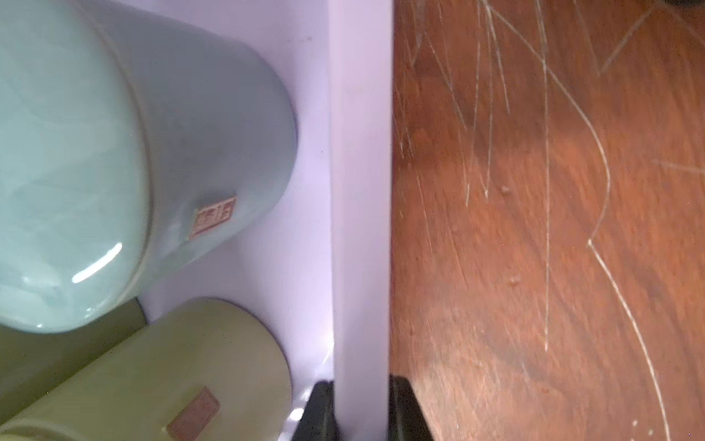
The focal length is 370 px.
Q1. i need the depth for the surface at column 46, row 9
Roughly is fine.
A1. Maybe 74 millimetres.

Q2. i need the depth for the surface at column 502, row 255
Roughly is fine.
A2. Maybe 139 millimetres.

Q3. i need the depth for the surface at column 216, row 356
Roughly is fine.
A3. Maybe 149 millimetres.

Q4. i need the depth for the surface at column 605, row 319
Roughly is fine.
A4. Maybe 136 millimetres.

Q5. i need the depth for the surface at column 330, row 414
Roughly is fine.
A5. Maybe 73 millimetres.

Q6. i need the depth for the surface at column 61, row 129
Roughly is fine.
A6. Maybe 76 millimetres.

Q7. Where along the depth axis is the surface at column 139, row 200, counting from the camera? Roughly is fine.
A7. 81 millimetres.

